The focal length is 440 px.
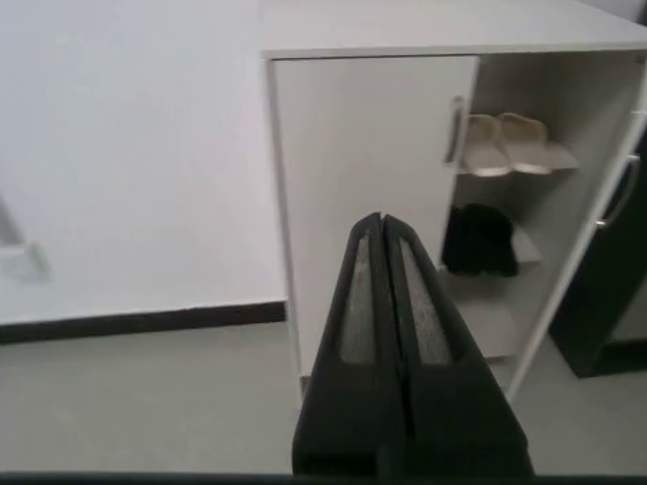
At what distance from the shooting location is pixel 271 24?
54.7 centimetres

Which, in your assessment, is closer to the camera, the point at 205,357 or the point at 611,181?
the point at 611,181

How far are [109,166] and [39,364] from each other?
1.742ft

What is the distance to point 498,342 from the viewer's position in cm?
89.7

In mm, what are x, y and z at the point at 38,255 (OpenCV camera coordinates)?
(-579, 26, 927)

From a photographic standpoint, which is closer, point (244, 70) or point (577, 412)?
point (244, 70)

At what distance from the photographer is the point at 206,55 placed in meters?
0.721

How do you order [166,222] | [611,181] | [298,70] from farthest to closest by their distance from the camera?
[166,222] > [611,181] > [298,70]

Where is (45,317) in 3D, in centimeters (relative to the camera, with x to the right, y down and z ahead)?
(-63.2, 17.1, 103.4)

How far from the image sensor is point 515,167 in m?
0.644

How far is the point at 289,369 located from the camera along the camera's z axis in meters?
1.005

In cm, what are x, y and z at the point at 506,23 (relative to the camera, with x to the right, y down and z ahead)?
(23.5, -28.2, 55.9)

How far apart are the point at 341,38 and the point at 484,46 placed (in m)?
0.158

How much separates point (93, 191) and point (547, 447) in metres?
1.028

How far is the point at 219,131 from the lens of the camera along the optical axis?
798 millimetres

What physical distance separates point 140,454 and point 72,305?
14.73 inches

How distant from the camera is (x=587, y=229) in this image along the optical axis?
661mm

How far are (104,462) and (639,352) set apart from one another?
3.739 ft

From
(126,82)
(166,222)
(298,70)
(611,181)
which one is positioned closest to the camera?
(298,70)

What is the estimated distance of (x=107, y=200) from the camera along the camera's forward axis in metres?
0.864

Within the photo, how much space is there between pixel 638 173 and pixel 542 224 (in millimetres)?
183

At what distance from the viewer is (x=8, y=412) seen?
947mm

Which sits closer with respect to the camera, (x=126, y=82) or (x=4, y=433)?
(x=126, y=82)
